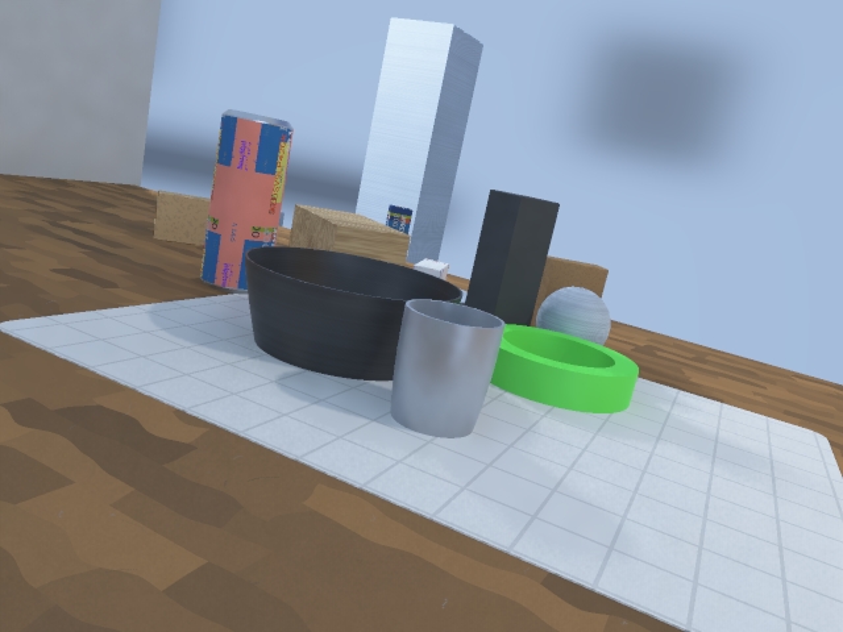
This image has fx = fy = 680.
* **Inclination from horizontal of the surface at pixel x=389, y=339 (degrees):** 75°
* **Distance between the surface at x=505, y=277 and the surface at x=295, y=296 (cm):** 18.4 centimetres
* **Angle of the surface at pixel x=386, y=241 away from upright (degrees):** 0°
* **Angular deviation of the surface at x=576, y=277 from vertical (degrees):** 0°
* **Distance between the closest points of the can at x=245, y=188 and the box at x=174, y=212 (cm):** 14.5 centimetres
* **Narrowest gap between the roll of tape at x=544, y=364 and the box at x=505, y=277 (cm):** 0.9 centimetres
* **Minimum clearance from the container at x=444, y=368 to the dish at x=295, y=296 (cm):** 1.6 centimetres
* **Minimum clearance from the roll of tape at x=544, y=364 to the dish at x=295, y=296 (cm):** 2.6 centimetres
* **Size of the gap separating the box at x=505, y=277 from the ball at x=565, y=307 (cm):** 0.4 centimetres
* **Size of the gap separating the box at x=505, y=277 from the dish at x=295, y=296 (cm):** 5.3 centimetres
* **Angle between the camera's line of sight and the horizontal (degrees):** 12°
